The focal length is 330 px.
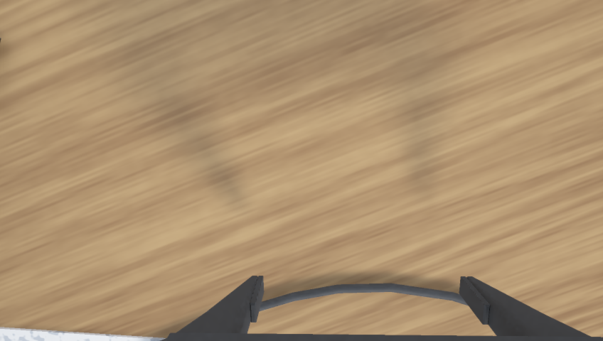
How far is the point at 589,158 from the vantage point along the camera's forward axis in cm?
14.8

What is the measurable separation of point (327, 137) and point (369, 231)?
0.05 metres

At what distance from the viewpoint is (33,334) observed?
159 mm

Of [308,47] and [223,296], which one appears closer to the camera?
[308,47]

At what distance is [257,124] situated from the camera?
142 mm

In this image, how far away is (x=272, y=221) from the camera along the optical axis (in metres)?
0.15

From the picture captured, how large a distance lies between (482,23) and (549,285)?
0.417 ft

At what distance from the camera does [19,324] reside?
159 mm

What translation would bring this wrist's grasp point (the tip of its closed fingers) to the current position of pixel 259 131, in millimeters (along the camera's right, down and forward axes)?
(-42, -62, 12)

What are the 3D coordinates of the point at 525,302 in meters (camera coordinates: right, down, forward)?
(0.110, 0.065, 0.162)

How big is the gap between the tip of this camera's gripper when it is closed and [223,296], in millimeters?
68

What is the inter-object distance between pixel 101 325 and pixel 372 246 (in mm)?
137

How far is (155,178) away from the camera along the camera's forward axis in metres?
0.15

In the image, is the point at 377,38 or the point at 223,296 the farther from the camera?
the point at 223,296

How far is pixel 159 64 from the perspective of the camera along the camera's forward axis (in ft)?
0.45

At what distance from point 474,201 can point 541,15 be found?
3.21 inches

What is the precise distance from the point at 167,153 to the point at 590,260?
20.4 centimetres

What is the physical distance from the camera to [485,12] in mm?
135

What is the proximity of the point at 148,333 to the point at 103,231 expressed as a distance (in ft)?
0.18

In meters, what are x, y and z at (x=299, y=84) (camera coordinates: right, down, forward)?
(-0.001, -0.036, 0.139)

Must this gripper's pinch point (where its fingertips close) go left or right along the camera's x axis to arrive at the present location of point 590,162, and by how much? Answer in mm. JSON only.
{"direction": "right", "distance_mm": 106}

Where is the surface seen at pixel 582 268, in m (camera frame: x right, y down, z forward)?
(0.135, 0.047, 0.159)

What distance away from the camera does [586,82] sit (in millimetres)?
141
